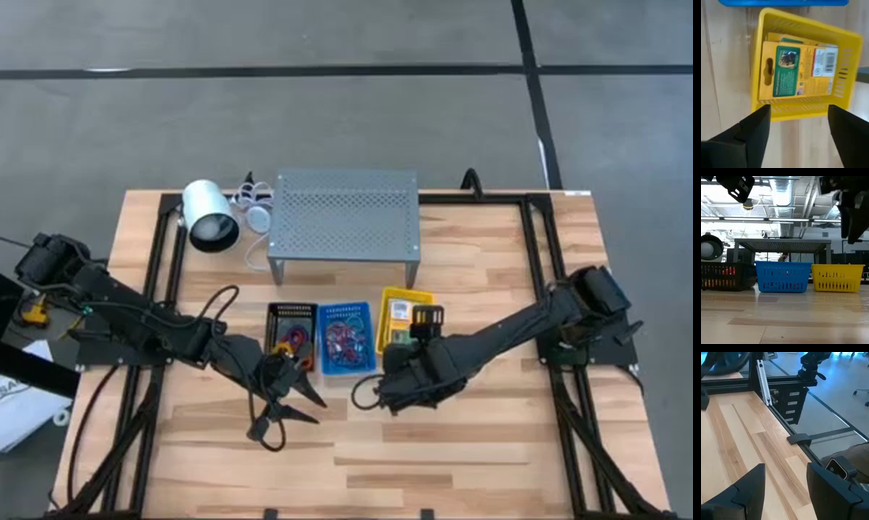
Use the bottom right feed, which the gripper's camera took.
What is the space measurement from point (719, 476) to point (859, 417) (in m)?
2.42

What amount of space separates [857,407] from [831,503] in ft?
9.29

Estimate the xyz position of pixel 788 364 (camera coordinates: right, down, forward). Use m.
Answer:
(0.066, -1.469, 3.526)

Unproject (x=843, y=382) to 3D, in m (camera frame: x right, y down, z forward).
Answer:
(1.144, -1.039, 3.416)

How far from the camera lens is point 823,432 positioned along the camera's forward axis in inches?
78.39

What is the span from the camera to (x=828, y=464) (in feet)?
1.10

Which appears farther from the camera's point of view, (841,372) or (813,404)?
(841,372)

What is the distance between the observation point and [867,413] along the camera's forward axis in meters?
2.55

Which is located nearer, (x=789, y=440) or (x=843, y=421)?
(x=789, y=440)

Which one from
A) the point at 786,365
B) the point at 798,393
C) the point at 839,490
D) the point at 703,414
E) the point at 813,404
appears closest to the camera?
the point at 839,490

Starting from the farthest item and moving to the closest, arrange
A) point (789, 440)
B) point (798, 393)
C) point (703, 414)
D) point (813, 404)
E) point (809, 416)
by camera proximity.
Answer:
1. point (813, 404)
2. point (809, 416)
3. point (798, 393)
4. point (703, 414)
5. point (789, 440)

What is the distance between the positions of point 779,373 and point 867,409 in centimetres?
161.6

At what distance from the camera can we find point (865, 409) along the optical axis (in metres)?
2.63

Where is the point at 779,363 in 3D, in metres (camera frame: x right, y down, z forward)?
(-0.126, -1.484, 3.496)

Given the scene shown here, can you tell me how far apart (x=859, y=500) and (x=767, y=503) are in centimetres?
24.7

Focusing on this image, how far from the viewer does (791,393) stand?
0.69 meters

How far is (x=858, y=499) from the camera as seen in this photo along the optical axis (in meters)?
0.06

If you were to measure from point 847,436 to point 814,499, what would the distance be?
2043mm

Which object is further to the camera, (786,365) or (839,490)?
(786,365)

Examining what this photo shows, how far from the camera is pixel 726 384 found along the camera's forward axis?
581 millimetres

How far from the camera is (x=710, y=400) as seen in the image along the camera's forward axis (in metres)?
0.51

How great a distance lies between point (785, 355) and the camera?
403.6cm

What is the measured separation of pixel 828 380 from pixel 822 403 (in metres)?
1.02
